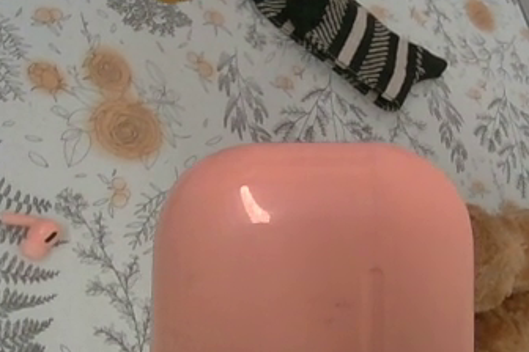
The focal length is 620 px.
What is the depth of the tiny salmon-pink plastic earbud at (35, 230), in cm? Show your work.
Real size ≈ 2.4 cm
Endpoints: (25, 214), (49, 252)
Size in pixels = sqrt((49 - 25)^2 + (252 - 214)^2) = 45 px
Depth = focal length * real size / size in pixels = 620 * 2.4 / 45 = 33.1 cm
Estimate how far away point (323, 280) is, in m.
0.08
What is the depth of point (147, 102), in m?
0.40
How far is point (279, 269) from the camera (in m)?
0.08
